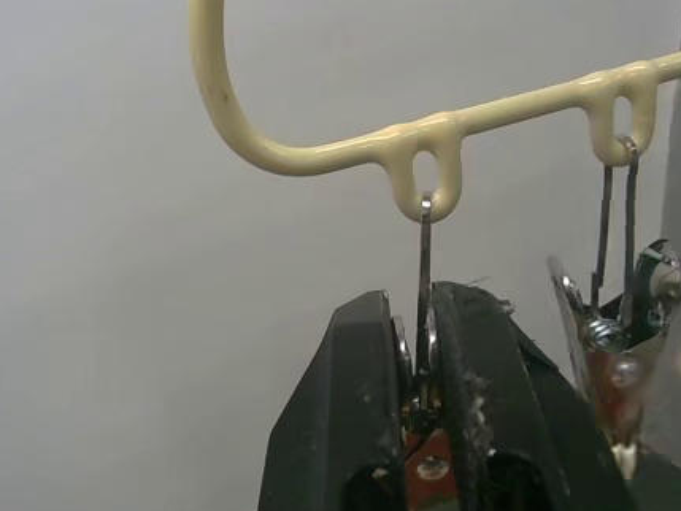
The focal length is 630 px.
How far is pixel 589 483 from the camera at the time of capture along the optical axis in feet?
0.202

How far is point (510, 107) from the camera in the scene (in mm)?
138

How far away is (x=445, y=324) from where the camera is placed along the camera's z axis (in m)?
0.088

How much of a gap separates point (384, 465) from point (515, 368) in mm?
21

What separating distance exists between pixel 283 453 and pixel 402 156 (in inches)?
2.92

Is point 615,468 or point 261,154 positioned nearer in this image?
point 615,468

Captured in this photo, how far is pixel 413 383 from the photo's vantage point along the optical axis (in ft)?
0.300

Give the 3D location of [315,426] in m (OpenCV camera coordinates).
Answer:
(-0.003, 0.019, 0.070)

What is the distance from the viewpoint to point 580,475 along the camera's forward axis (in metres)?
0.062

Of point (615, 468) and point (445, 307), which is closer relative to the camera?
point (615, 468)

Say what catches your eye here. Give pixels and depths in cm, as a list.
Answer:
- outermost clip (421, 380): 9.2 cm

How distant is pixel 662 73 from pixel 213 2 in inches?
4.37

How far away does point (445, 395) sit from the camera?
0.273 ft

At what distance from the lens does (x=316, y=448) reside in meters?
0.067

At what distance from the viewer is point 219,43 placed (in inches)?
4.22

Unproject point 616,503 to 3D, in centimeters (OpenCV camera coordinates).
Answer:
(2.8, 2.5, 6.0)

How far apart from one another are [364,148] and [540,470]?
0.263ft
